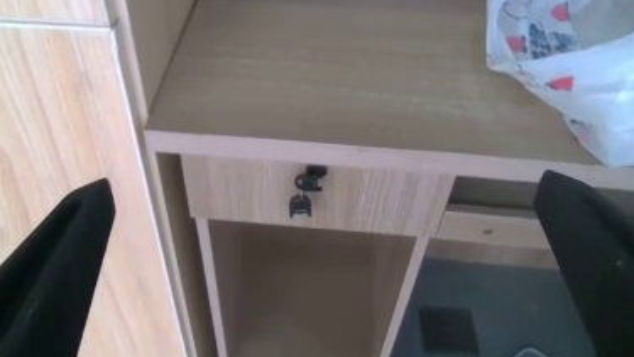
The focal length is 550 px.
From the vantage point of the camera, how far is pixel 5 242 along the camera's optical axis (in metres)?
0.611

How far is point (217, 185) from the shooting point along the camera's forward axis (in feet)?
1.826

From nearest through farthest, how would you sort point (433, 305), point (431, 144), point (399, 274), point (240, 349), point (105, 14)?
point (105, 14), point (431, 144), point (399, 274), point (240, 349), point (433, 305)

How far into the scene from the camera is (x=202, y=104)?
1.734ft

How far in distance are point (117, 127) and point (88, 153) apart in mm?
47

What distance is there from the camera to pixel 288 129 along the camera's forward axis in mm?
512

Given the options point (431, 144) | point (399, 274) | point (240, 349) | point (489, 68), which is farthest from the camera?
point (240, 349)

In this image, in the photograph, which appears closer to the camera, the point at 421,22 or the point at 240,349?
the point at 421,22

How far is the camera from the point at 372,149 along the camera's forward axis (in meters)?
0.506

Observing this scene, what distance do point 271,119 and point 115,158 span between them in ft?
0.500

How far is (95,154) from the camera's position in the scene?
516 mm

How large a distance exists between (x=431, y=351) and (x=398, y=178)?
22.61 inches

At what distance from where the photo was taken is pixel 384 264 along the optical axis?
2.782ft

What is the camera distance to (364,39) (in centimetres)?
61.9

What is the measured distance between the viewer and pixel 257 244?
3.307ft

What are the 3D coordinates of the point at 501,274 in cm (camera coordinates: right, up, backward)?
(35.9, -19.3, -112.8)

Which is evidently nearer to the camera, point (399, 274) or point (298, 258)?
point (399, 274)

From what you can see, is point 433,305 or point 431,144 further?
point 433,305

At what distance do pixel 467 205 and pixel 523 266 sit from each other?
25.00 inches

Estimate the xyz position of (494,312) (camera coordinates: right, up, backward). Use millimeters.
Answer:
(331, -255, -1071)

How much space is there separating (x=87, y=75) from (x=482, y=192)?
39.2 cm

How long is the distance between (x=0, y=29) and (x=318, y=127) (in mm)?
275

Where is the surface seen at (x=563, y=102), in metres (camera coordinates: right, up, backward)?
(0.216, 0.066, -0.522)
